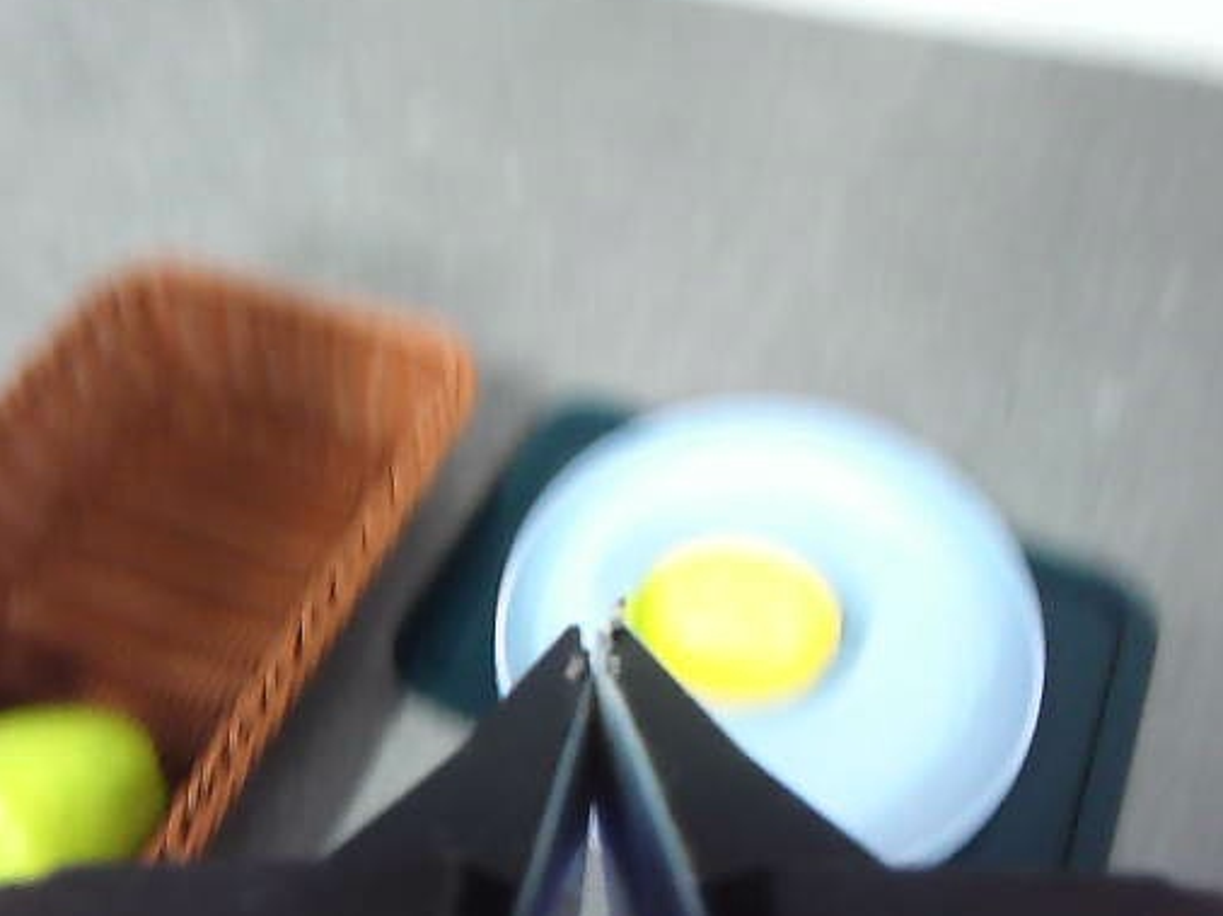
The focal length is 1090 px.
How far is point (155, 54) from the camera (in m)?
0.728
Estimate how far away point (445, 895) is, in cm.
5.6
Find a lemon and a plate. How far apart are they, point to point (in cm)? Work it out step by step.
Lemon: pixel (738, 619), depth ~ 37.2 cm
Plate: pixel (939, 668), depth ~ 40.3 cm
Difference across the image ~ 8.1 cm
Depth difference = 40.3 - 37.2 = 3.1 cm
Total distance = sqrt(difference across the image**2 + depth difference**2) = sqrt(8.1**2 + 3.1**2) = 8.7 cm
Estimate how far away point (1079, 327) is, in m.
0.518
